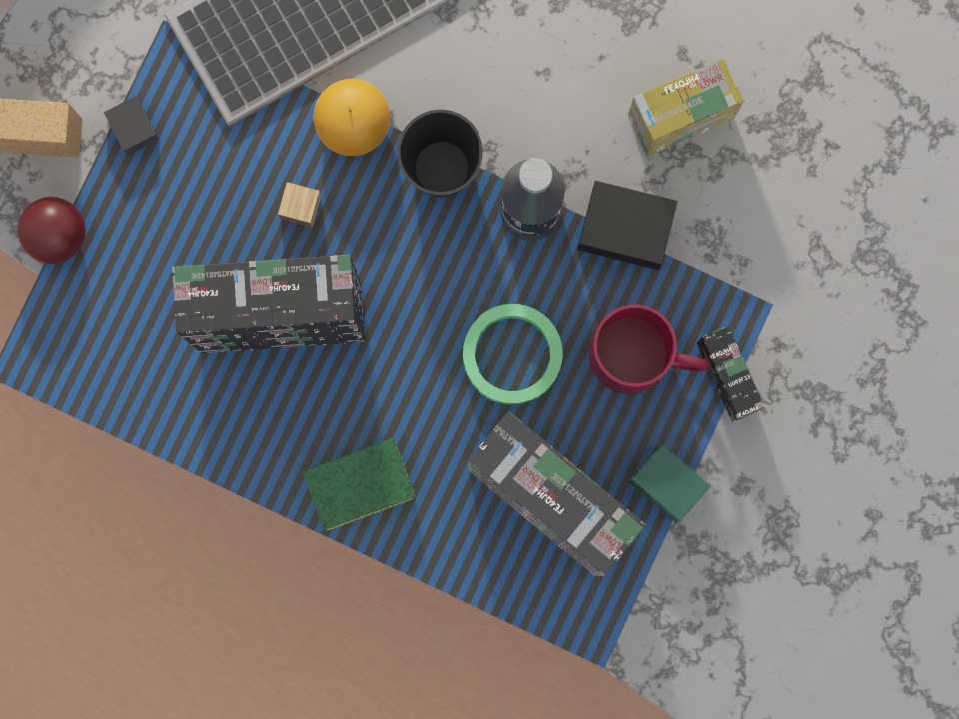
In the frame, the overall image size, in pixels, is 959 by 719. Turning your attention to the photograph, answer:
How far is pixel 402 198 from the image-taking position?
250.3 centimetres

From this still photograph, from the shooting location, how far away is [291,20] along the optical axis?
8.207 ft

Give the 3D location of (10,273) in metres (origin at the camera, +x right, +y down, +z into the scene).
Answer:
(-0.591, -0.109, 3.136)

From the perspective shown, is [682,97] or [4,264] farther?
[4,264]

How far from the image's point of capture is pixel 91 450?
311.7cm

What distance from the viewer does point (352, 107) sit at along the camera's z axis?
2.44 metres

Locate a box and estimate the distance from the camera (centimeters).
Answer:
[554, 495], 227.4 centimeters

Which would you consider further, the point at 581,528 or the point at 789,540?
the point at 789,540

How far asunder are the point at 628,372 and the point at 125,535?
88.4 centimetres

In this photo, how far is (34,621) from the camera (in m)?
3.10

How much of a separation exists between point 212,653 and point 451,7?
97.1 centimetres

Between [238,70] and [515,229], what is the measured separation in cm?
32.5

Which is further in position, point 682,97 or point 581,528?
point 682,97

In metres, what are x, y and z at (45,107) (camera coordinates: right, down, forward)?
(-0.423, -0.246, 2.427)

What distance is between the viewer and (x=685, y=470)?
7.951 ft

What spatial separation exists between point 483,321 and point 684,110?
28.7 cm

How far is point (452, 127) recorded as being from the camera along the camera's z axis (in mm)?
2452

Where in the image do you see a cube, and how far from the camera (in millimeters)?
[299,204], 2469 millimeters

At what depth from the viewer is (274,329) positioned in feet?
7.58
